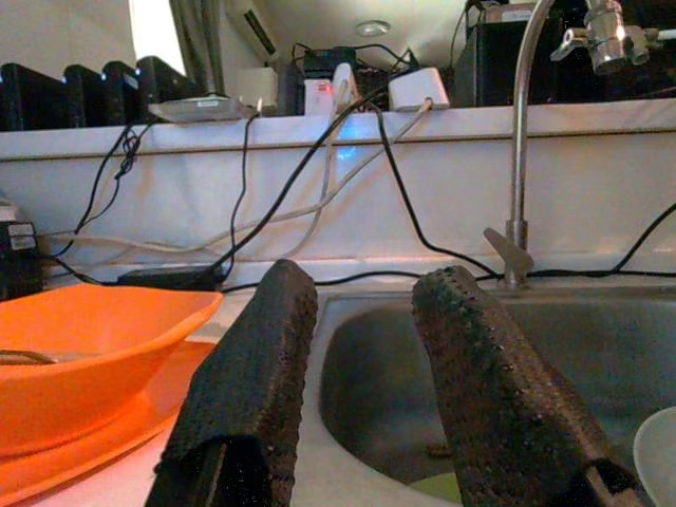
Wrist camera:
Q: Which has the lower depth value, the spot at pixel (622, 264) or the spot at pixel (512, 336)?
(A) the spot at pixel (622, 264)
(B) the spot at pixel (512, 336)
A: B
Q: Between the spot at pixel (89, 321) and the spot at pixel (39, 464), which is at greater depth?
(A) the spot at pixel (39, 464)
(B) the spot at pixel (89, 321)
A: B
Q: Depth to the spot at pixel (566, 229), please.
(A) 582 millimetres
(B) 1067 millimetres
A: A
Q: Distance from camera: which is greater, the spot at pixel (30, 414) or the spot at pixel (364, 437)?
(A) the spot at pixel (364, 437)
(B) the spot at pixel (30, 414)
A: A
